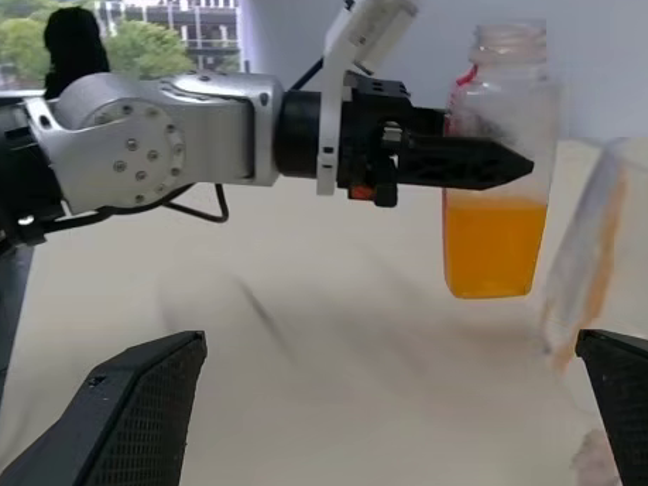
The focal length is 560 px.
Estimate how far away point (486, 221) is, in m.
0.333
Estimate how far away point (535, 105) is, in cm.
29.3
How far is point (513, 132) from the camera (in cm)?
29.8
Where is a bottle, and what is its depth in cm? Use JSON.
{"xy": [504, 101], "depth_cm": 29.2}
